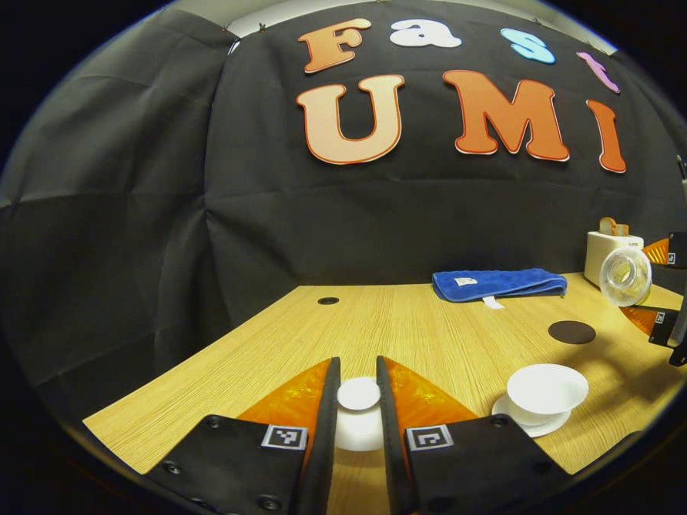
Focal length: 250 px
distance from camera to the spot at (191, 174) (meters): 0.576
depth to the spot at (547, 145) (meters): 0.422
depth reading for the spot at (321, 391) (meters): 0.102
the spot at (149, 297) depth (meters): 0.464
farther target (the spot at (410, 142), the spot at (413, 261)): spot at (413, 261)
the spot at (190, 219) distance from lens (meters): 0.595
